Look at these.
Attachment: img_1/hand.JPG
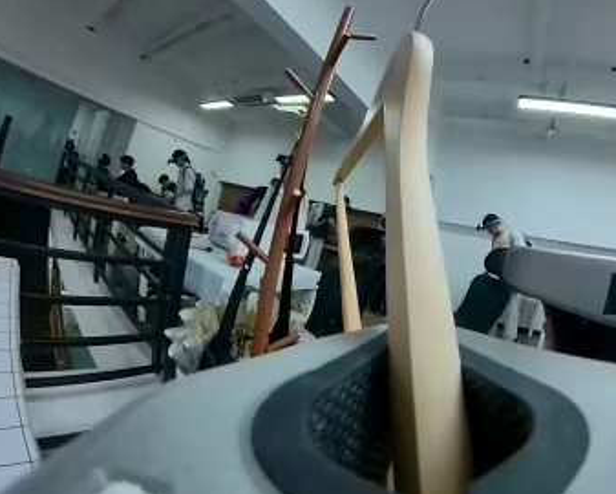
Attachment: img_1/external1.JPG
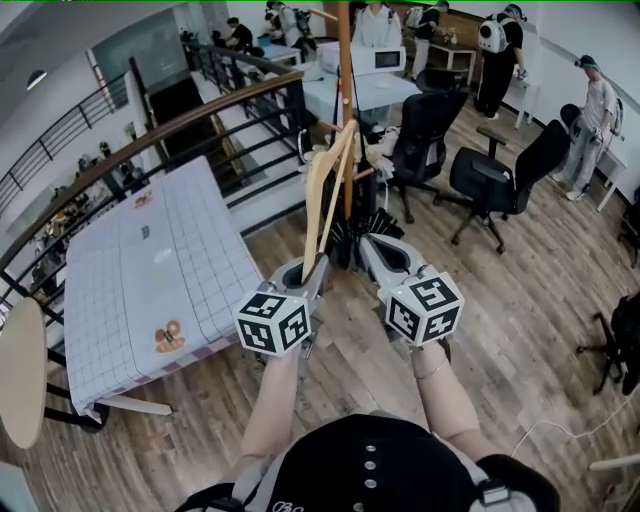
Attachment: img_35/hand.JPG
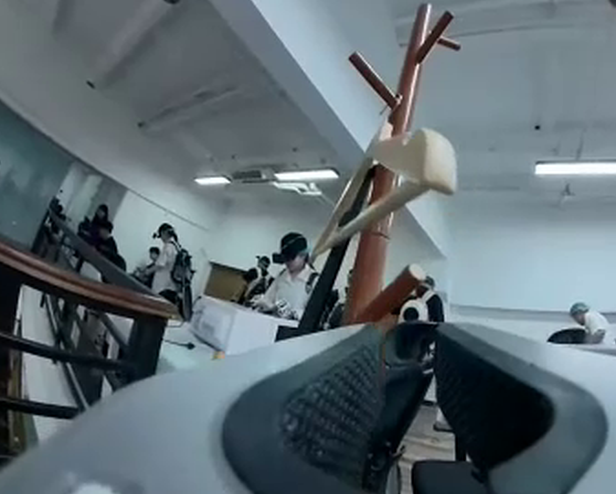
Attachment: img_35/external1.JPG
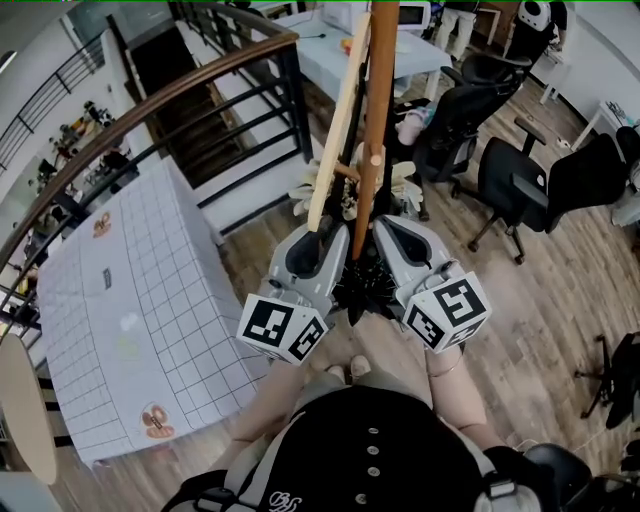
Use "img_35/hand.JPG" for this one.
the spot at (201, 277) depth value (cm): 683
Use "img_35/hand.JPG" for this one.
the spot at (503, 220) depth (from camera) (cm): 330
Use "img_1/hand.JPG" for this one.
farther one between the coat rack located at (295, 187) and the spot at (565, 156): spot at (565, 156)
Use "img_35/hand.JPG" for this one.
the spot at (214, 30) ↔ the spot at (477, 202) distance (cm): 420
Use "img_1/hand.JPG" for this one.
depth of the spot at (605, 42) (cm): 110
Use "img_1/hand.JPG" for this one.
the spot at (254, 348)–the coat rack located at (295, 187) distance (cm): 37
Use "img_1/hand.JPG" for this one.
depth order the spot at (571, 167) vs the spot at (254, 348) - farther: spot at (571, 167)
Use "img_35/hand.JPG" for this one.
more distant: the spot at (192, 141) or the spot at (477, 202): spot at (192, 141)
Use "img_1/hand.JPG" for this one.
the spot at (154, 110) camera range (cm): 547
